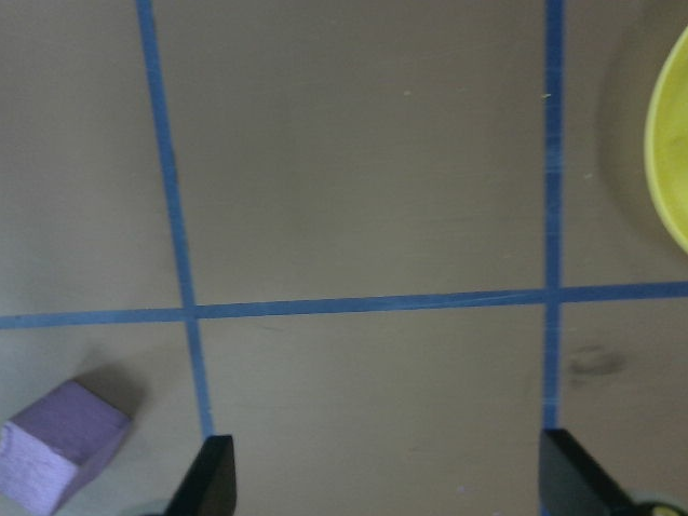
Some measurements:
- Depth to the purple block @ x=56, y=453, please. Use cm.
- 33.3 centimeters, roughly.
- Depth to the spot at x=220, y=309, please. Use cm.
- Depth: 35.2 centimeters.
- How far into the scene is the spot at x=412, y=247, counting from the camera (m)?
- The depth is 0.320 meters.
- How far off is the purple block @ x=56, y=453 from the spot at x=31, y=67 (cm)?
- I get 25.8 centimeters.
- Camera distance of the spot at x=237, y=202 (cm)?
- It's about 33.2 centimeters away.
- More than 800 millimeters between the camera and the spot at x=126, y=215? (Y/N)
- N
